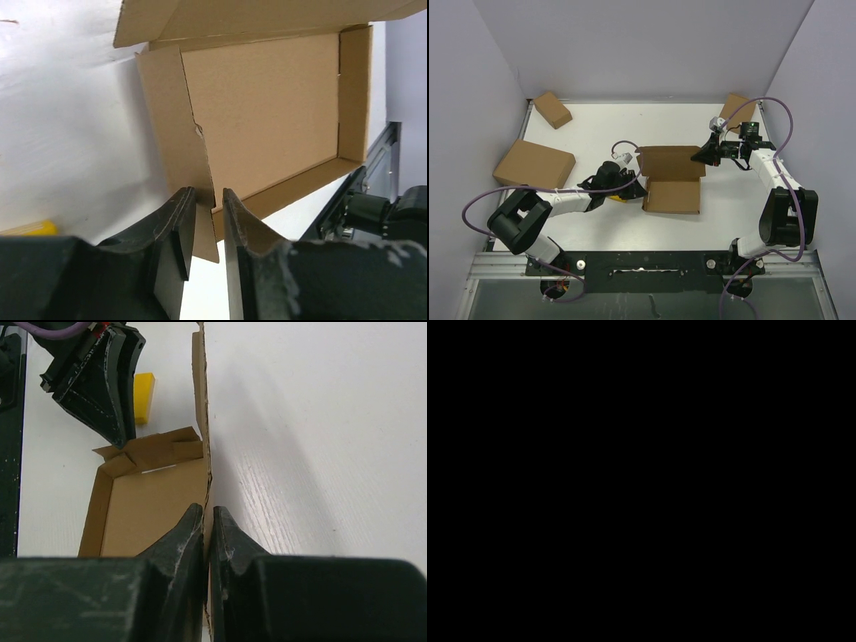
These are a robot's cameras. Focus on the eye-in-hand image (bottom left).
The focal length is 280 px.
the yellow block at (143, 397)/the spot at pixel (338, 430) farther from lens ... The yellow block at (143, 397)
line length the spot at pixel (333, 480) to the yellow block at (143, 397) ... 28.7 centimetres
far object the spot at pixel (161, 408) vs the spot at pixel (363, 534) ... The spot at pixel (161, 408)
